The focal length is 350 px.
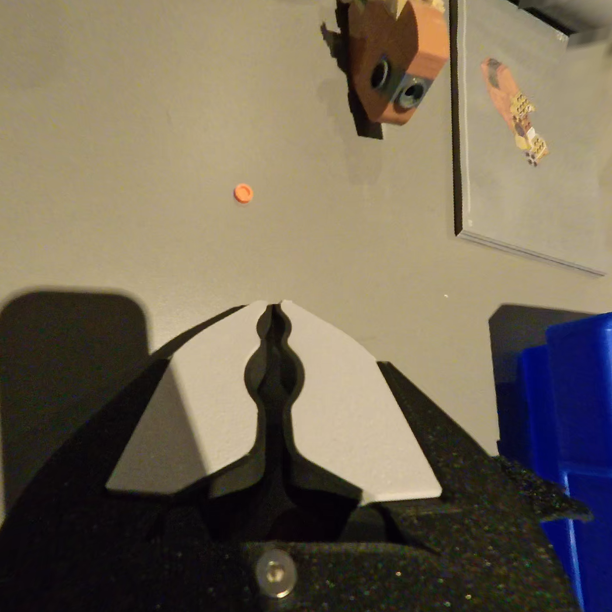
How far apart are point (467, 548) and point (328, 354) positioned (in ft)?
0.175

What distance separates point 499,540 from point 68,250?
5.84 inches

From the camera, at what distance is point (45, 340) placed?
114 millimetres

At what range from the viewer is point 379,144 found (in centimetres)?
20.1

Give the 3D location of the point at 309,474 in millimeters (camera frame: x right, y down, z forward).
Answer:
(1, 33, 67)

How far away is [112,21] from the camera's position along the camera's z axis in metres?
0.151

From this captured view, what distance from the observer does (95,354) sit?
0.120m

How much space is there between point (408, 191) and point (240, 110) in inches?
3.79

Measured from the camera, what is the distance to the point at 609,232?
0.274 m

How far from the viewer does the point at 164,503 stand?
0.190 ft

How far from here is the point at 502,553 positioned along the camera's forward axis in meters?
0.056

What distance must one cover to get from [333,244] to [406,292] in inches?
1.80

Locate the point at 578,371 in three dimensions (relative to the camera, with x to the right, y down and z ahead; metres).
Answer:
(0.119, 0.030, 0.165)

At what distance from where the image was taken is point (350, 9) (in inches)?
7.95

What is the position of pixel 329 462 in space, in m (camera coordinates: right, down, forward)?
(0.004, 0.031, 0.068)

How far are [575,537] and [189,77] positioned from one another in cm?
26.3

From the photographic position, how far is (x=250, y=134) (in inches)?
6.61

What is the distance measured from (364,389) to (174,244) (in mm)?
98
